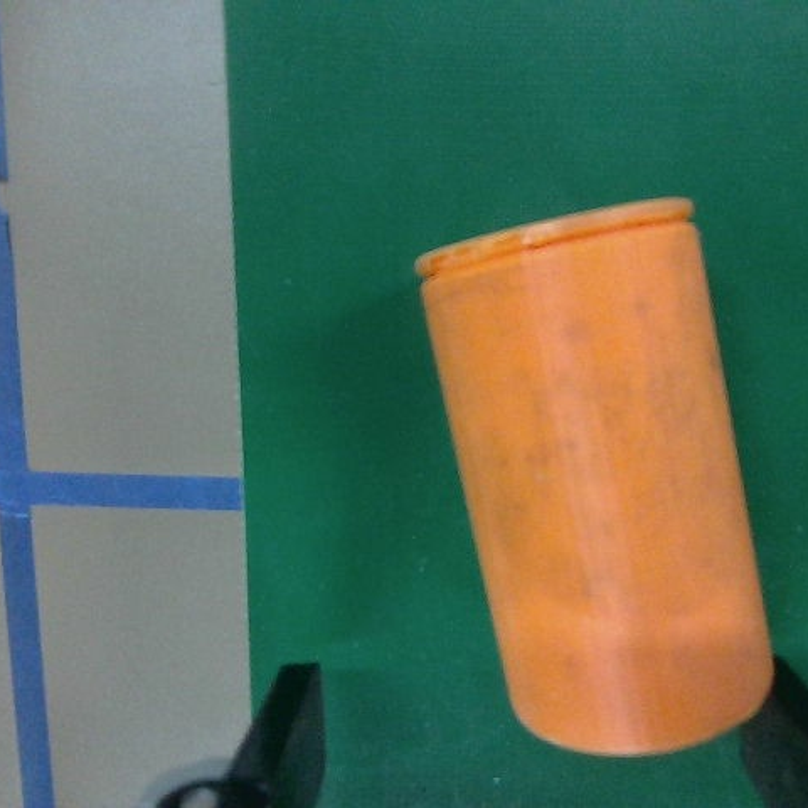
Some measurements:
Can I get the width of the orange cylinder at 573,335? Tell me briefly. Roughly 4.4 centimetres.
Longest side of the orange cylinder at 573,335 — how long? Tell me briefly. Maybe 8.1 centimetres.
